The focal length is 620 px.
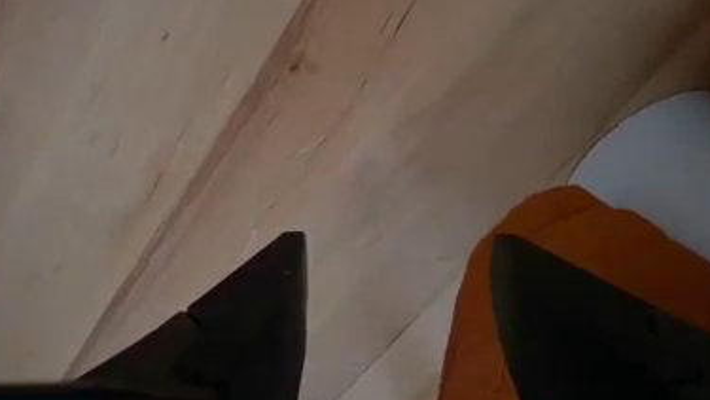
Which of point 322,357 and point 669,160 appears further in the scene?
point 322,357

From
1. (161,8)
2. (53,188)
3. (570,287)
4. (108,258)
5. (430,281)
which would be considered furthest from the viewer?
(430,281)

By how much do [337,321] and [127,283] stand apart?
9.7 cm

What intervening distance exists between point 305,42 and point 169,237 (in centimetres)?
8.8

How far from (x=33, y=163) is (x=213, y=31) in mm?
69

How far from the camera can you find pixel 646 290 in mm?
176

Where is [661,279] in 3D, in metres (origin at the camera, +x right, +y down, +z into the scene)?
(0.089, 0.023, 0.180)

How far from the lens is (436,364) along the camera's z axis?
335mm

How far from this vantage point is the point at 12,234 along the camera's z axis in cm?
19.8

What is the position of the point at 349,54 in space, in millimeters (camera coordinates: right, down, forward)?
(-2, -45, 188)

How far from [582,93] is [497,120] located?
3.5 centimetres

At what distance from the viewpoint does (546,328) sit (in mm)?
85

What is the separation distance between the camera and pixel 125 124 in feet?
0.599

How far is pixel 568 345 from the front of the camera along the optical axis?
79 millimetres

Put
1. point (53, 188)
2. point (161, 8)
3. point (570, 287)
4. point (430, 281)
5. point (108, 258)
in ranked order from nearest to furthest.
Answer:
point (570, 287)
point (161, 8)
point (53, 188)
point (108, 258)
point (430, 281)

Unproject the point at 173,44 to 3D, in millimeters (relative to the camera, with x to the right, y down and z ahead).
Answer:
(-51, -44, 170)

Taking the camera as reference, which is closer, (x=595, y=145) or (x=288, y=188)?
(x=288, y=188)

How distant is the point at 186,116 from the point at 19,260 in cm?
8.0

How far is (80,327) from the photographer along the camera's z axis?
23.7cm

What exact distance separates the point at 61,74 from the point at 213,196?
6.5 centimetres

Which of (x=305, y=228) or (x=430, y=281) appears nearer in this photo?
(x=305, y=228)

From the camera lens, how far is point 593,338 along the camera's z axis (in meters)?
0.072

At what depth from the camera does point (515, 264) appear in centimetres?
9.4
